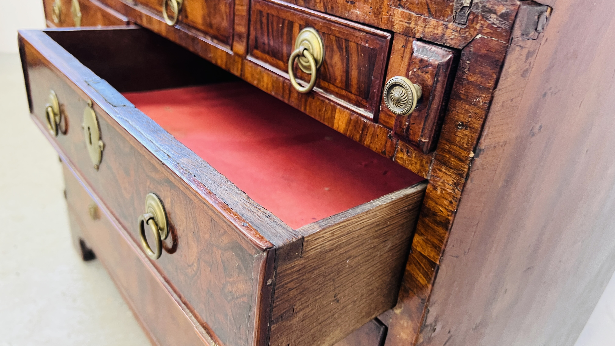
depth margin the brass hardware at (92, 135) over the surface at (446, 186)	15 cm
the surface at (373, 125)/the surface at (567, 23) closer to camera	the surface at (567, 23)
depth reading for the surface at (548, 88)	51 cm
